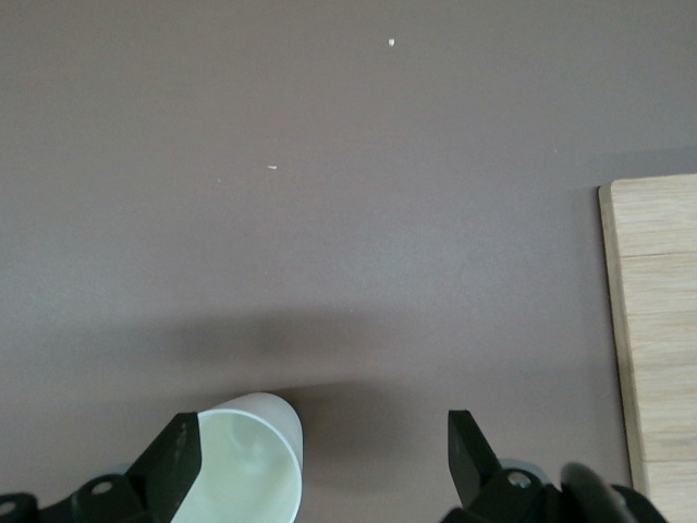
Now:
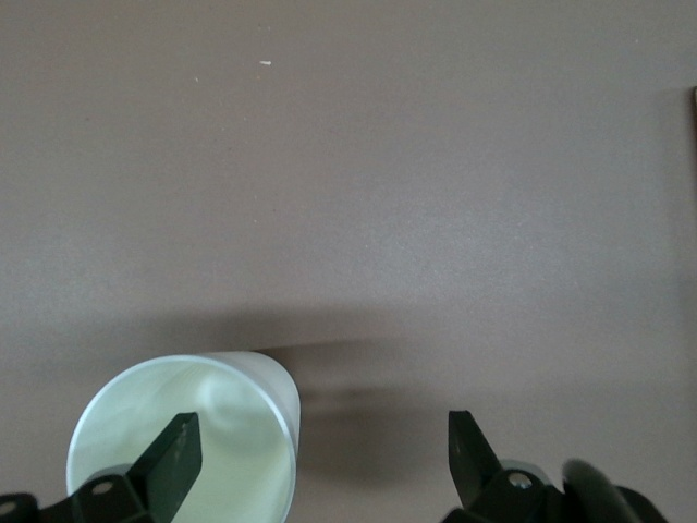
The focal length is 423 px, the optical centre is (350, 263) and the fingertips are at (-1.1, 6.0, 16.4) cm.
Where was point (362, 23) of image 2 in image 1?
[347, 135]
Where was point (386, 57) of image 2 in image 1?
[365, 161]
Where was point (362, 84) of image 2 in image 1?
[347, 182]
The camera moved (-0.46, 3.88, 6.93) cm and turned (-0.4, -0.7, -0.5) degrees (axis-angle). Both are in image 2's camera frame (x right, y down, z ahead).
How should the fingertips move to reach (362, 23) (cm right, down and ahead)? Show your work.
In image 1: (347, 135)
Lens distortion: small
With the camera's turn undone = (347, 135) rotated by (0.4, 0.7, 0.5) degrees = (353, 132)
Shift in y = 132 − 23 = 109 px
Pixels from centre = 132 − 263 = -131 px
Depth = (focal length × move down − pixels from centre × move ahead) ÷ shift = (423 × 3.88 − (-131) × 6.93) ÷ 109 = (1641.24 − (-907.83)) ÷ 109 = 2549.07 ÷ 109 = 23.4 cm
Right of the camera = (x − centre x) × depth ÷ focal length = (362 − 350) × 23.4 ÷ 423 = 0.7 cm
Down from the camera = (y − centre y) × depth ÷ focal length = (23 − 263) × 23.4 ÷ 423 = -13.3 cm
From the fingertips = (right, down, depth) − fingertips = (0.7, -13.3, 23.4) − (-1.1, 6.0, 16.4) = (1.8, -19.3, 7.0) cm
Between the fingers? no
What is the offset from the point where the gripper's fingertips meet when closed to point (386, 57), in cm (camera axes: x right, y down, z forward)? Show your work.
In image 1: (365, 161)
Lens distortion: small
With the camera's turn undone = (365, 161) rotated by (0.4, 0.7, 0.5) degrees = (371, 158)
Shift in y = 158 − 57 = 101 px
Pixels from centre = 158 − 263 = -105 px
Depth = (focal length × move down − pixels from centre × move ahead) ÷ shift = (423 × 3.88 − (-105) × 6.93) ÷ 101 = (1641.24 − (-727.65)) ÷ 101 = 2368.89 ÷ 101 = 23.5 cm
Right of the camera = (x − centre x) × depth ÷ focal length = (386 − 350) × 23.5 ÷ 423 = 2.0 cm
Down from the camera = (y − centre y) × depth ÷ focal length = (57 − 263) × 23.5 ÷ 423 = -11.4 cm
From the fingertips = (right, down, depth) − fingertips = (2.0, -11.4, 23.5) − (-1.1, 6.0, 16.4) = (3.1, -17.4, 7.1) cm
Between the fingers? no
